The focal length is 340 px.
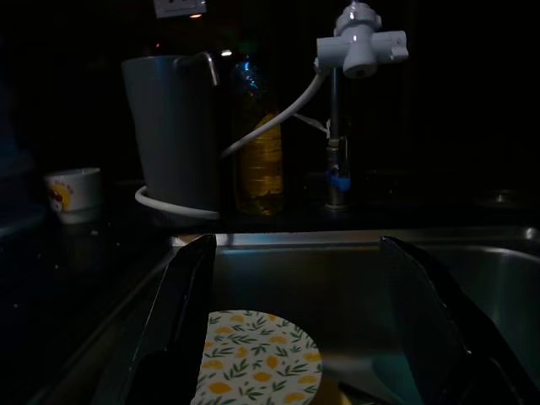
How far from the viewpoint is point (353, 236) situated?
50.0 cm

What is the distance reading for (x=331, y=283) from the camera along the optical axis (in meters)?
0.49

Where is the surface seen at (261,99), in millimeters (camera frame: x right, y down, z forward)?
(-11, -142, 512)

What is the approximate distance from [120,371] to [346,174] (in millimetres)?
446

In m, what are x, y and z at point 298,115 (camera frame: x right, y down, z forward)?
(0.046, -0.124, 0.534)

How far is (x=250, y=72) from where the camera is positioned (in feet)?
1.65

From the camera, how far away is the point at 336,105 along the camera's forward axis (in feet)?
1.62

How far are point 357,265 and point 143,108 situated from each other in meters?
0.37

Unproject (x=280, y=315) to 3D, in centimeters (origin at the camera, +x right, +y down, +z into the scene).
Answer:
(1.7, 17.9, 49.7)

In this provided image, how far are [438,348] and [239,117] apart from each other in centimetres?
49.4

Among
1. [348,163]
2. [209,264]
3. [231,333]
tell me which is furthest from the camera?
[348,163]

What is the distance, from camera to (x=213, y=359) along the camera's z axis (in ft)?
1.20

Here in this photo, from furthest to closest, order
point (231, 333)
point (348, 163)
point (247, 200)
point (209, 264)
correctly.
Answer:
point (247, 200) > point (348, 163) > point (231, 333) > point (209, 264)

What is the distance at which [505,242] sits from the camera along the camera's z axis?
1.520ft

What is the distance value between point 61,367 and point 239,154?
0.37m

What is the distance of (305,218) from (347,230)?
68 millimetres

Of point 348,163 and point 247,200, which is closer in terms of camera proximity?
point 348,163

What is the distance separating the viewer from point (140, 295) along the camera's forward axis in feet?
1.33

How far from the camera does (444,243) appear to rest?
479mm

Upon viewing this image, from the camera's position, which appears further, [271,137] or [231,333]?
[271,137]

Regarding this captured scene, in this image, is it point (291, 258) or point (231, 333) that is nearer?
point (231, 333)

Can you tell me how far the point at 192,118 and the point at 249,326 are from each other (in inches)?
11.38

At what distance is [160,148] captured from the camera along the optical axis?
477 mm
